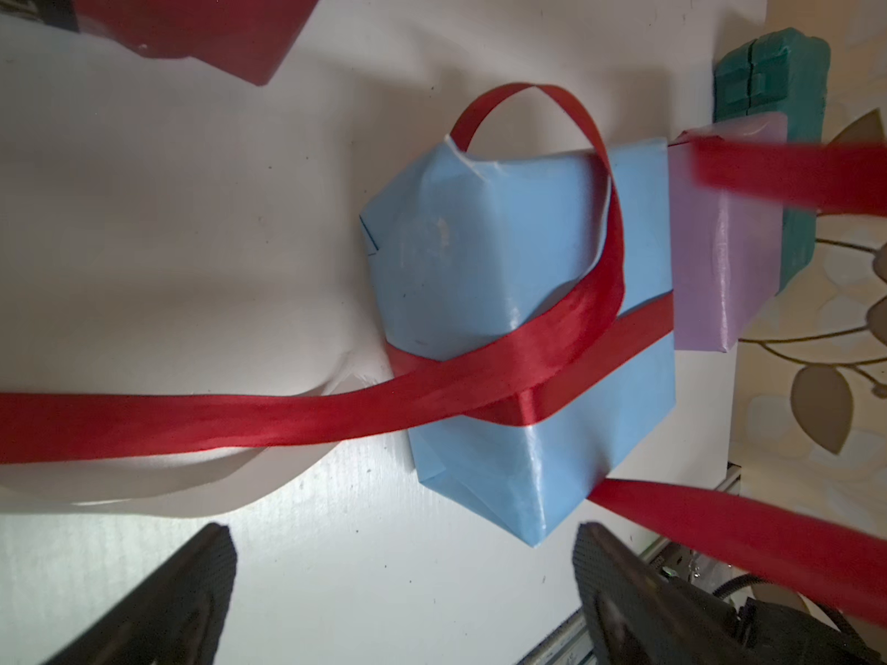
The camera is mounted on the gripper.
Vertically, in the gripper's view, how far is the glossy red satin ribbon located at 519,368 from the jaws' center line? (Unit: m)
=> up by 0.020 m
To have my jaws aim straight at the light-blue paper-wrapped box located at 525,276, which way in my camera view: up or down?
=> up
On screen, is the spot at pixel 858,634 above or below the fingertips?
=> below
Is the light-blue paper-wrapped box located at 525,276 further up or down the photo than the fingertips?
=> up
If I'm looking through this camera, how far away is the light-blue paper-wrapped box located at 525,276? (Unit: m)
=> 0.123 m
